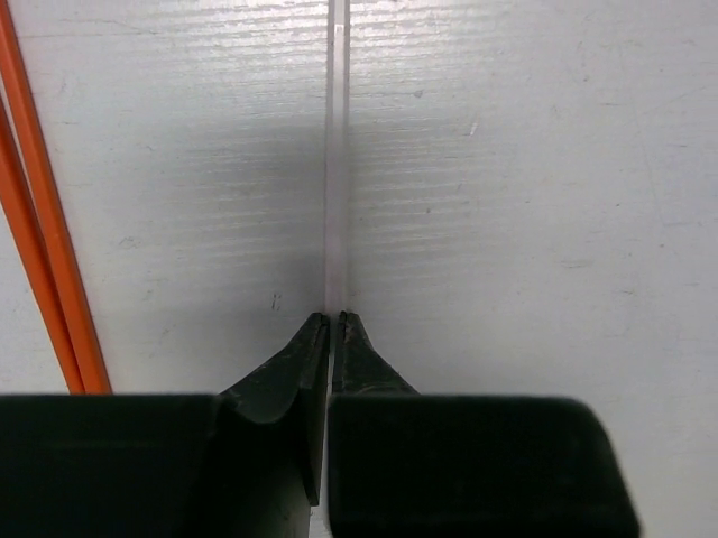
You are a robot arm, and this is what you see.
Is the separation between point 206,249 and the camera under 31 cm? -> Yes.
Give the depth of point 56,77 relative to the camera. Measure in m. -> 0.116
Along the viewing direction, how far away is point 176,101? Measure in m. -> 0.121
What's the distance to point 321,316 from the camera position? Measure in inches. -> 5.4
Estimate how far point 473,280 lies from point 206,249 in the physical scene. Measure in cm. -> 8.8
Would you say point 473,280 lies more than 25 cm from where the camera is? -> No.
